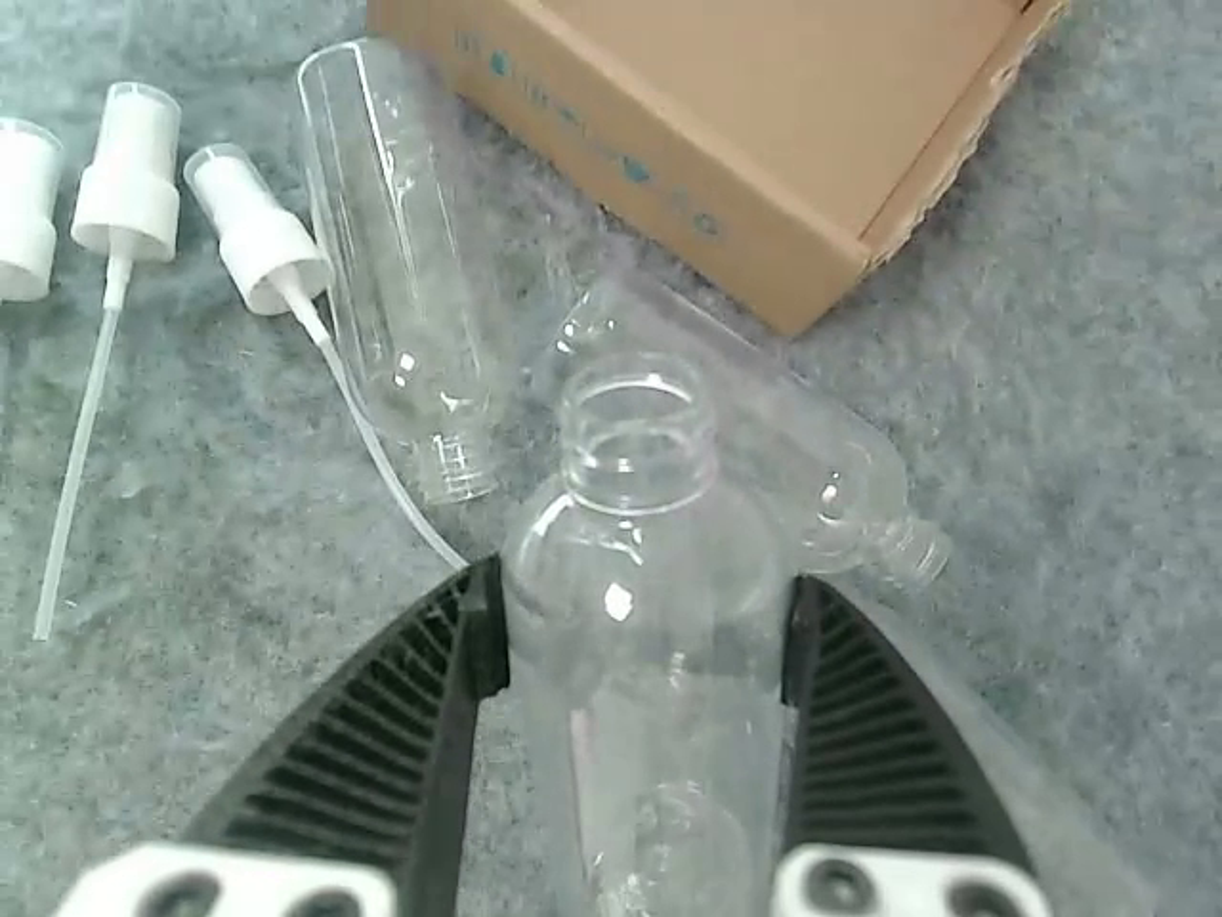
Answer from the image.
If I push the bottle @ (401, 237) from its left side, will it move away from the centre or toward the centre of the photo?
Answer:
toward the centre
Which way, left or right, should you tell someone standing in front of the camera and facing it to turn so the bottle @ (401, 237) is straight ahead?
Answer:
right
